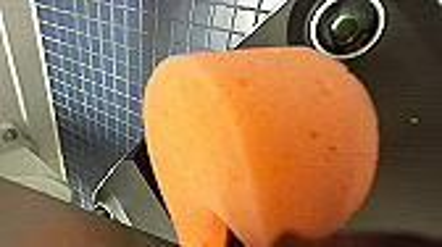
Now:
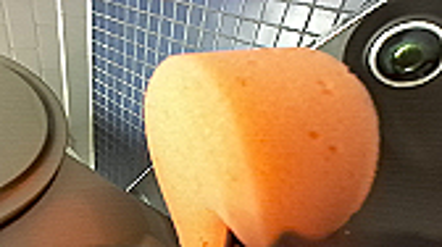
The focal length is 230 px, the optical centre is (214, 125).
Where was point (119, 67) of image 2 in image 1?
[74, 62]
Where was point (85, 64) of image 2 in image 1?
[37, 62]
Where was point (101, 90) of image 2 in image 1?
[59, 89]
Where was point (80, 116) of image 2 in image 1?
[40, 119]
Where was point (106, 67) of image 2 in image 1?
[62, 63]
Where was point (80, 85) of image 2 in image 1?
[35, 85]
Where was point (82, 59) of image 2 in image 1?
[33, 56]
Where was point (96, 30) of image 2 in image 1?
[44, 25]
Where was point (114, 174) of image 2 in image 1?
[87, 174]
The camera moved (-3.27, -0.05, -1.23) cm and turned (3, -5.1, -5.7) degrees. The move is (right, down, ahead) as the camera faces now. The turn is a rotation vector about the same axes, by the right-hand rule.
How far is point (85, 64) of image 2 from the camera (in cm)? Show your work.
Match in image 1: (37, 62)
Lens distortion: small
With the camera's turn undone = (37, 62) rotated by (-3, 5.1, 5.7) degrees = (76, 63)
Shift in x = 76 - 85 = -9 px, too small to triangulate
Depth by eye ≈ 95.3 cm
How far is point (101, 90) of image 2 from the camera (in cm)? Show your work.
Match in image 1: (59, 89)
Lens distortion: small
With the camera's turn undone = (59, 89) rotated by (-3, 5.1, 5.7) degrees = (92, 89)
Shift in x = 92 - 101 = -9 px, too small to triangulate
Depth by eye ≈ 98.3 cm
